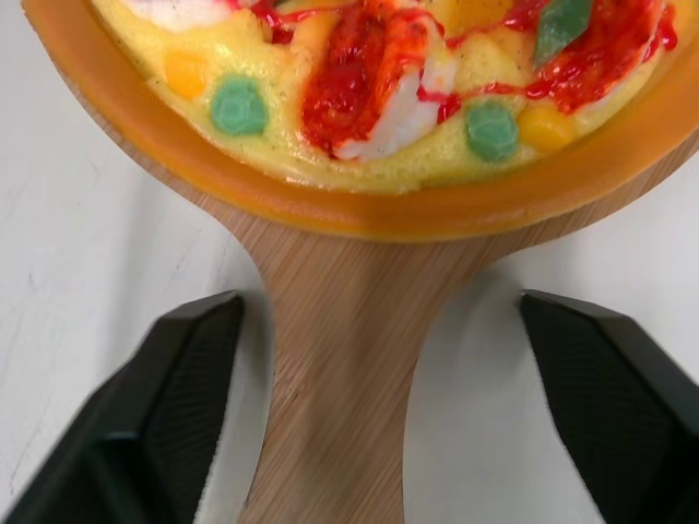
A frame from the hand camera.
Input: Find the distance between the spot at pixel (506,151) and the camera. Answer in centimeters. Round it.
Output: 8
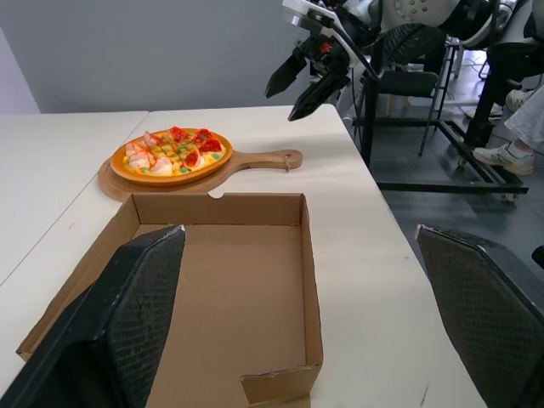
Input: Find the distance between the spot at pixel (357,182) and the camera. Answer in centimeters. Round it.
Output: 46
